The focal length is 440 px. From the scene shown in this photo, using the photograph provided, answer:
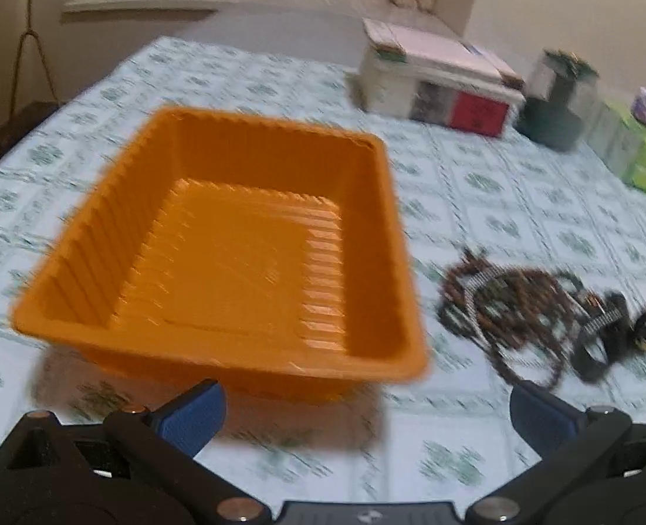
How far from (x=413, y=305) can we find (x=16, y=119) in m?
1.750

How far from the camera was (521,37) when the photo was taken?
4.065ft

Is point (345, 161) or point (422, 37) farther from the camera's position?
point (422, 37)

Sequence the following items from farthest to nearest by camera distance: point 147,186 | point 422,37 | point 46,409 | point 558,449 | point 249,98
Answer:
point 422,37, point 249,98, point 147,186, point 46,409, point 558,449

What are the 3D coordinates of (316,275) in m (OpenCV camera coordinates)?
(-0.005, 0.009, 0.321)

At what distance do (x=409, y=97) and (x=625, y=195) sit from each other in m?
0.357

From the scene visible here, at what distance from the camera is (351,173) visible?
0.380m

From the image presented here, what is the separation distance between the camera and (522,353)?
0.295 meters

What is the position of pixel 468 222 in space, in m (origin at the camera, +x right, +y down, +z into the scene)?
(0.143, -0.041, 0.413)

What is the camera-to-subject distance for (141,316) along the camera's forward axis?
0.267m

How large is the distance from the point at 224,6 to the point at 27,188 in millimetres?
1212

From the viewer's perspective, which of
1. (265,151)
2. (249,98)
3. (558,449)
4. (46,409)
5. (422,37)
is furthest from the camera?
(422,37)

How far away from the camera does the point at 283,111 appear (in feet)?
1.793

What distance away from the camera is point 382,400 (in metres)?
0.250

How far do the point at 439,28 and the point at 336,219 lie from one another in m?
1.383

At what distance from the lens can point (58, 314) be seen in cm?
20.0

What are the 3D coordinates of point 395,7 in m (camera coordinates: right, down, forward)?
(0.294, -1.138, 1.685)

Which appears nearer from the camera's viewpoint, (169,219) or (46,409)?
(46,409)

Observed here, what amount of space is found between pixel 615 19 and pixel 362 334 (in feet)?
5.308

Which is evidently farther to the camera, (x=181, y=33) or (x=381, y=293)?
(x=181, y=33)

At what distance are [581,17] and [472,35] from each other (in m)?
0.418

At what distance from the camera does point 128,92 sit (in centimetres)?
51.7

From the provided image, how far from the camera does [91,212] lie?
23.9 centimetres
